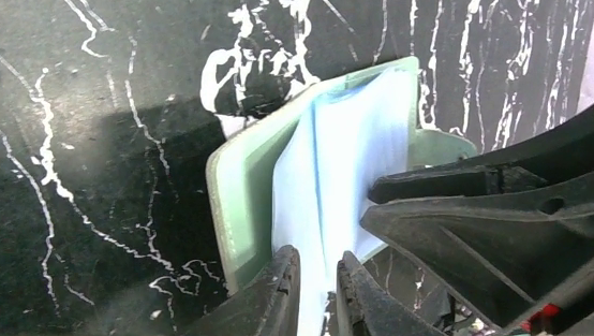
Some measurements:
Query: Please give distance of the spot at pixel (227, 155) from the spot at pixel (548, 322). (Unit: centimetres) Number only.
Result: 14.8
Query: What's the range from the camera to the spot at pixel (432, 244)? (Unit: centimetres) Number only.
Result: 19.9
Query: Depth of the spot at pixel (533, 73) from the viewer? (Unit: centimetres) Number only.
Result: 40.4
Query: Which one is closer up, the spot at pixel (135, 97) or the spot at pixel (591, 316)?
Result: spot at pixel (135, 97)
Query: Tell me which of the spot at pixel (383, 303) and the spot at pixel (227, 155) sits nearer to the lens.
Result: spot at pixel (383, 303)
